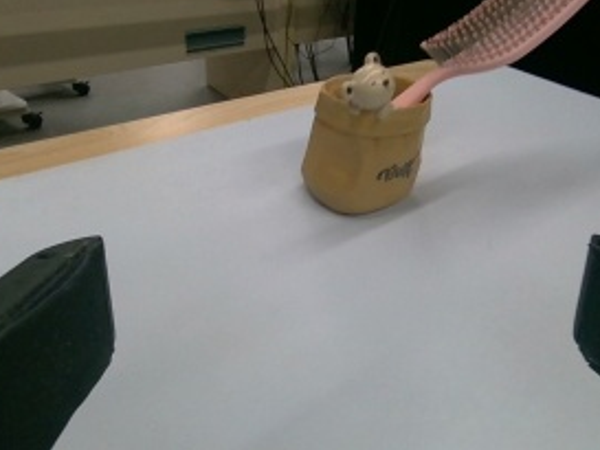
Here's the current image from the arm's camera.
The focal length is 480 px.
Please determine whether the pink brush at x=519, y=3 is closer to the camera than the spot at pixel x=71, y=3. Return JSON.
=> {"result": true}
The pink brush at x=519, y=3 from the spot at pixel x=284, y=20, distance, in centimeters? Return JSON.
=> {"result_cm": 142.6}
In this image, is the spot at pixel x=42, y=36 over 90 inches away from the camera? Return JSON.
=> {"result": false}
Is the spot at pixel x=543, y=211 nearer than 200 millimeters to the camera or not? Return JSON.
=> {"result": false}
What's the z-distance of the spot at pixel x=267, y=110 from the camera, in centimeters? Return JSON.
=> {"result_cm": 52.2}
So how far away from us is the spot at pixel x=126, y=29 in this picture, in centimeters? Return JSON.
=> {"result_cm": 133.6}
